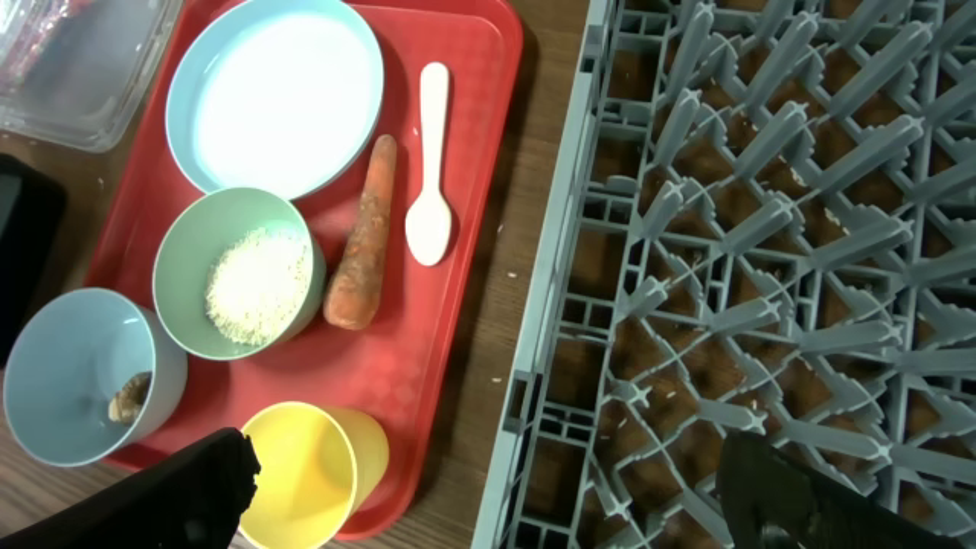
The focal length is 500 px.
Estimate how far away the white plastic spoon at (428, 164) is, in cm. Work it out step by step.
Real size ≈ 15.8 cm
Edge pixels: (428, 64), (428, 266)
Apparent size = 266 − 64 = 202 px
Distance from the camera = focal length × real size / apparent size = 500 × 15.8 / 202 = 39.1 cm
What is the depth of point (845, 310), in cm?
30.2
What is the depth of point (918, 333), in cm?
29.6
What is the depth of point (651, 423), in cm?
31.1
